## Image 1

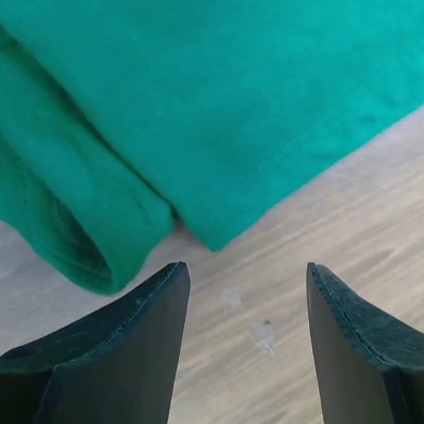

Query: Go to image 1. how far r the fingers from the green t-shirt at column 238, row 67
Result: The Euclidean distance from the gripper fingertips to the green t-shirt at column 238, row 67 is 6.7 cm.
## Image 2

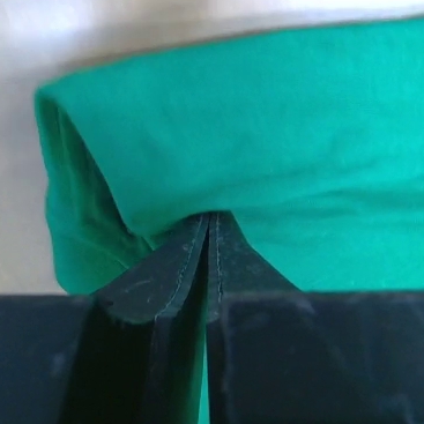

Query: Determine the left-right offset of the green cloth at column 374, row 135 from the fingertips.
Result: The side offset from the fingertips to the green cloth at column 374, row 135 works out to 5.5 cm to the right.
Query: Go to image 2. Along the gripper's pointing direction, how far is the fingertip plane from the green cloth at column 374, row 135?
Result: The forward distance from the fingertips along the tool axis to the green cloth at column 374, row 135 is 2.1 cm.
